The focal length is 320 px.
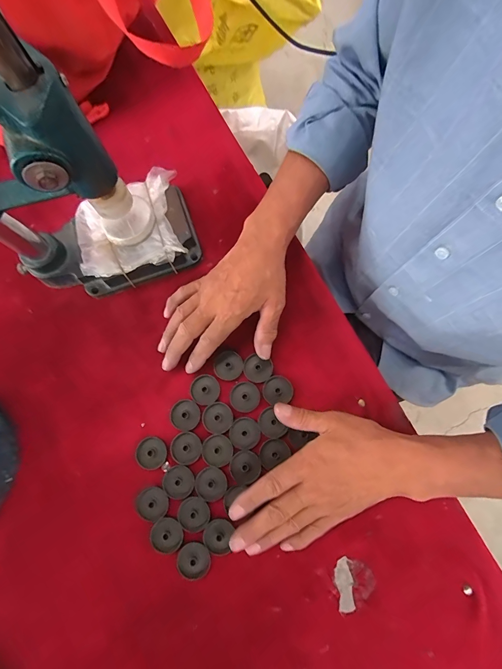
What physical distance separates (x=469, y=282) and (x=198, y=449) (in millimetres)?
304

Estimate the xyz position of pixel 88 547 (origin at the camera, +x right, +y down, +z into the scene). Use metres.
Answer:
(-0.166, 0.217, 0.325)

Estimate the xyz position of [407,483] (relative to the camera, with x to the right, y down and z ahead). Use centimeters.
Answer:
(14.1, 13.5, 28.7)

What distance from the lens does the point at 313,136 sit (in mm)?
335

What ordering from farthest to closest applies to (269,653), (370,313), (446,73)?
(370,313), (269,653), (446,73)

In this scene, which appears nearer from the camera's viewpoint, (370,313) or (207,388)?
(207,388)

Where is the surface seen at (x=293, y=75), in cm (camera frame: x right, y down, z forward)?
(17.4, -106.4, 130.8)

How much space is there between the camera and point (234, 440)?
34.5cm

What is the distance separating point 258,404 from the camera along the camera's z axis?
35.3 cm

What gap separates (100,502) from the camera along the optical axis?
1.099ft

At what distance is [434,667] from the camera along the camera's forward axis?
0.298 m

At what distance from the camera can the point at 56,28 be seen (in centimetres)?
39.9

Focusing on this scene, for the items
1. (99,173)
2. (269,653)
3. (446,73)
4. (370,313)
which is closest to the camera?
(446,73)

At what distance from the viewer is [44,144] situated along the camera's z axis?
0.223 metres

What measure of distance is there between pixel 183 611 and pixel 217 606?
3.3 centimetres

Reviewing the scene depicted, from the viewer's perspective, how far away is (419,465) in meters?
0.282

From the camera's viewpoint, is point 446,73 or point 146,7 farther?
point 146,7

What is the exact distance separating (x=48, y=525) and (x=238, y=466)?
203 millimetres

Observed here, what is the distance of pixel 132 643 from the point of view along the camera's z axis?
30.7 centimetres

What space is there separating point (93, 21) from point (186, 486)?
0.616 metres

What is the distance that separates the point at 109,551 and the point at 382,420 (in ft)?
1.027

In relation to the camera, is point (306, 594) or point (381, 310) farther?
point (381, 310)

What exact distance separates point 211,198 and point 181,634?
18.86 inches
